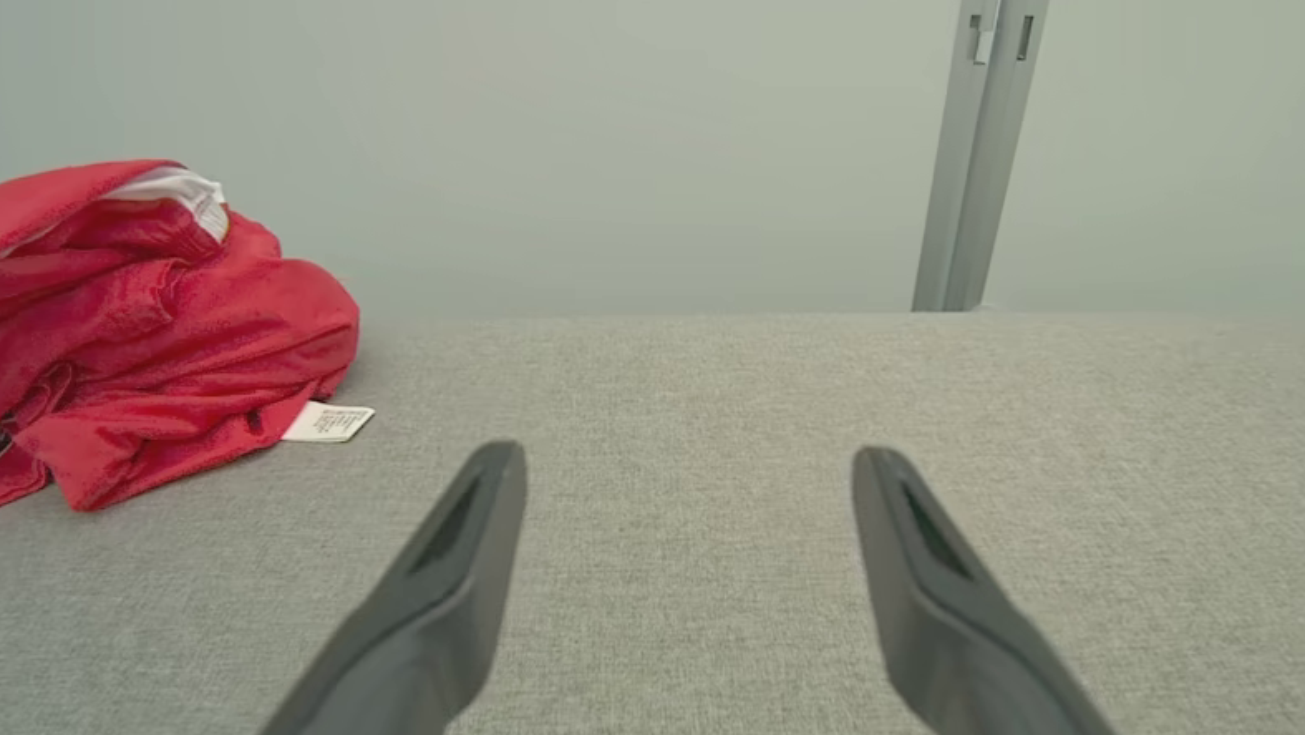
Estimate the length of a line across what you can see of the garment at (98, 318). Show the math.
Physical size ≈ 12.5 cm
Endpoints: (72, 169), (130, 495)
Size in the image = √((130 − 72)² + (495 − 169)²) = 331 px
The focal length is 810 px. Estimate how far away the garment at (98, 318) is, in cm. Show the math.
Depth = focal length × physical size ÷ size in the image = 810 × 12.5 ÷ 331 = 30.6 cm
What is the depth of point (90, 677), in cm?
24.1
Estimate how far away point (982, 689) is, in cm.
7.3
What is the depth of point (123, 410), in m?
0.32
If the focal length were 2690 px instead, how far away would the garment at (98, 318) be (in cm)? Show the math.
Depth = focal length × physical size ÷ size in the image = 2690 × 12.5 ÷ 331 = 101.6 cm
